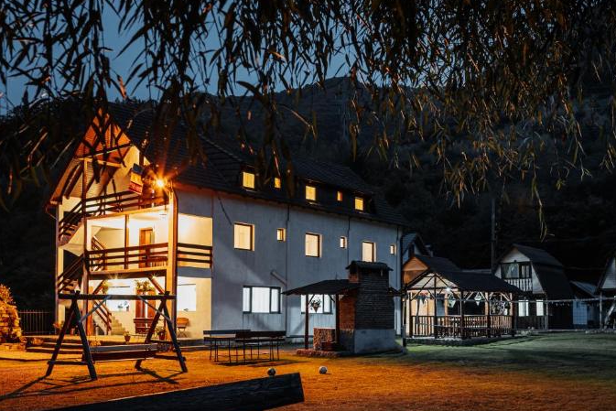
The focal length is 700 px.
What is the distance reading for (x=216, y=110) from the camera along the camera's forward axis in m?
3.11

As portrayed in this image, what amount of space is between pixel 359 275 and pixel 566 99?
1728 cm

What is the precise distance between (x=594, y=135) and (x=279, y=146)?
256 ft

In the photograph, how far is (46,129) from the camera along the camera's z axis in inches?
114

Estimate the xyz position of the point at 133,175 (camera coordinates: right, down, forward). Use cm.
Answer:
(-735, -128, 3000)

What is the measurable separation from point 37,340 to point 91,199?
6.27 m

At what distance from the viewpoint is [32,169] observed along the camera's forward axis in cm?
289

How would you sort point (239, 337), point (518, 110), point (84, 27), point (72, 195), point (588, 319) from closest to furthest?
point (84, 27)
point (518, 110)
point (239, 337)
point (72, 195)
point (588, 319)

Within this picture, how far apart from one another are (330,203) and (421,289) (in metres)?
6.24

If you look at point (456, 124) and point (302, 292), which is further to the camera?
point (302, 292)

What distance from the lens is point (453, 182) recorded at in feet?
17.9

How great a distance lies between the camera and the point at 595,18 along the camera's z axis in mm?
4739

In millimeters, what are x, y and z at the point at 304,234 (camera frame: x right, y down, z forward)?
(-163, 1405, 33904)

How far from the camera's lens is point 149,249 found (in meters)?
28.4

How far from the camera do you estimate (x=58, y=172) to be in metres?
34.4

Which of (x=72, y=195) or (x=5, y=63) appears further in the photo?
(x=72, y=195)

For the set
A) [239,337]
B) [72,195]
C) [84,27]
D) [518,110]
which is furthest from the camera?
[72,195]

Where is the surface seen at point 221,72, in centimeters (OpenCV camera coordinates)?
(-40, -62, 327)

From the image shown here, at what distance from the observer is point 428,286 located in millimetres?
39580

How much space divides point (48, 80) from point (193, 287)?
90.2 ft

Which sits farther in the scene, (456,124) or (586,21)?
(456,124)

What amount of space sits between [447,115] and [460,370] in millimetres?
12806

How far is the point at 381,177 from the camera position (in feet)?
240
